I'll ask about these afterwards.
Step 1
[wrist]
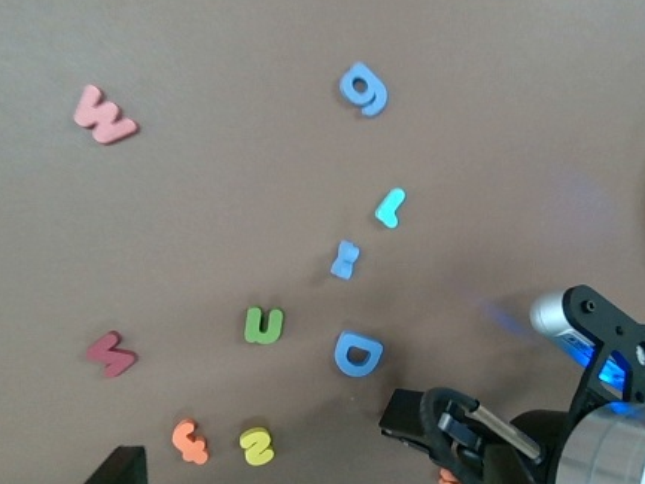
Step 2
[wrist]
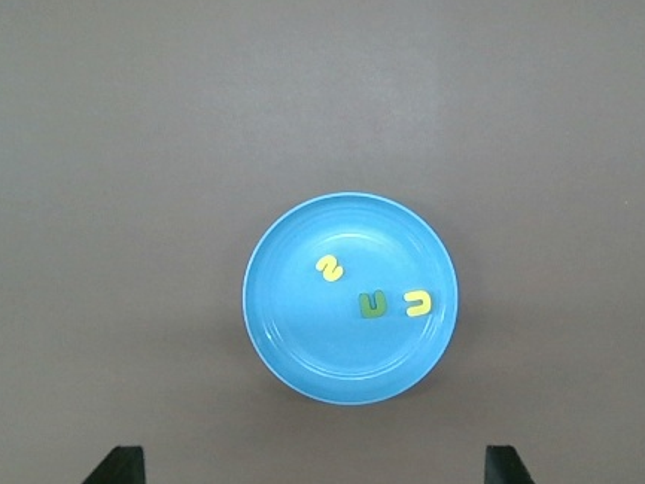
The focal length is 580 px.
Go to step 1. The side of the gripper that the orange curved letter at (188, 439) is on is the left.
